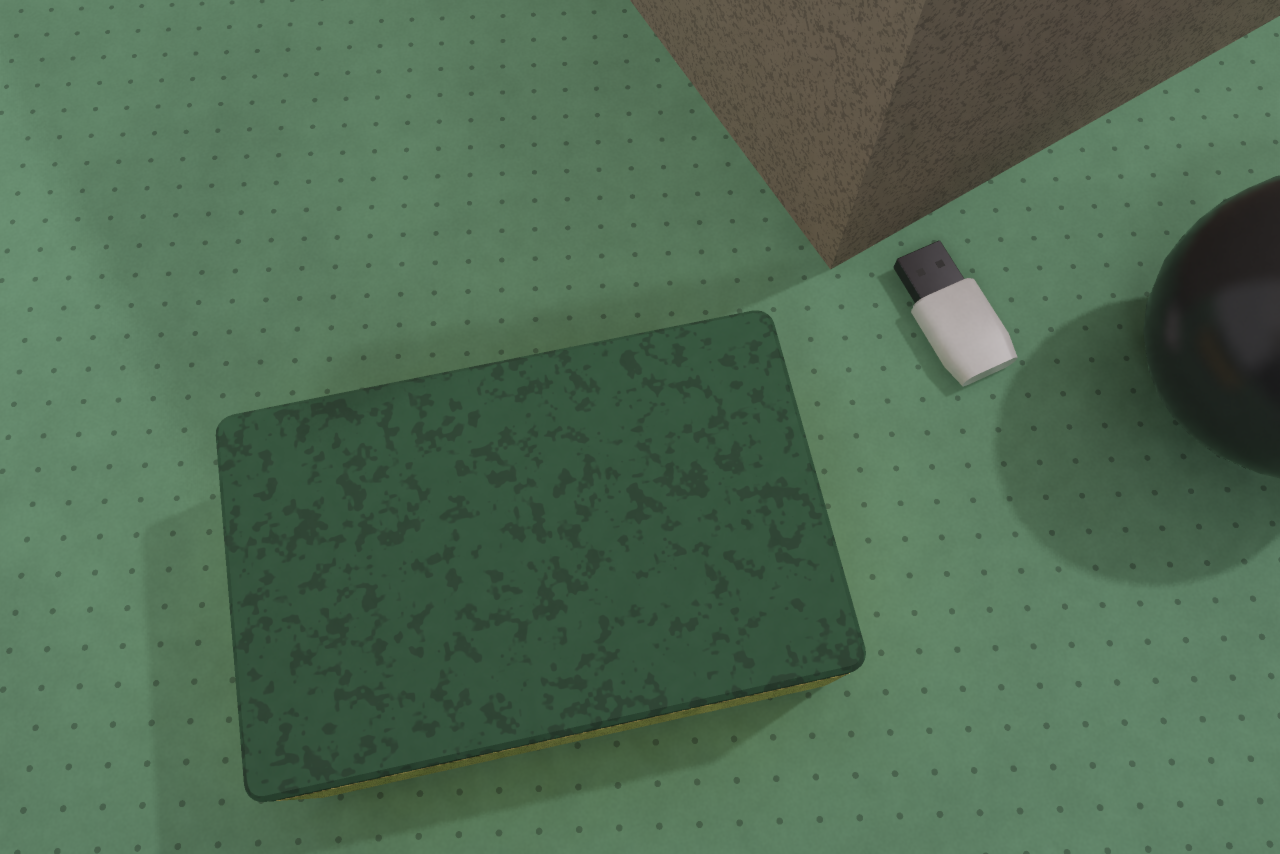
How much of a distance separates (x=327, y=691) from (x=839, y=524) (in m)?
0.11

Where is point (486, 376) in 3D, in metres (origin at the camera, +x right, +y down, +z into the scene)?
(-0.031, -0.010, 0.203)

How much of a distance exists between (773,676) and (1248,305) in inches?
4.41

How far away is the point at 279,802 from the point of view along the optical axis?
0.691 ft

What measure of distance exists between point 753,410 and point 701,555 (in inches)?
1.21

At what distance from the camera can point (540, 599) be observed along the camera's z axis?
18.8cm

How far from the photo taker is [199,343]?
244 millimetres

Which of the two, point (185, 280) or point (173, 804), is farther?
point (185, 280)

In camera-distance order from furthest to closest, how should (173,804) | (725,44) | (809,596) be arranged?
(725,44) > (173,804) > (809,596)

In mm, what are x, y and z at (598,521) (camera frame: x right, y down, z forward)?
(-8, 18, 193)

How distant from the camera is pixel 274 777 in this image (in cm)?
17.9

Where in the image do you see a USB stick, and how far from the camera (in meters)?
(954, 315), 0.237 meters

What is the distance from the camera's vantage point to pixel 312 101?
0.27 m

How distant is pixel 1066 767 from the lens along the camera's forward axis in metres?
0.21

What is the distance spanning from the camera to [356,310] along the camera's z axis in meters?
0.25

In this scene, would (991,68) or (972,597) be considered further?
(972,597)

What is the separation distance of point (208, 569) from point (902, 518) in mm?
156

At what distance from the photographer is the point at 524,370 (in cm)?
20.3
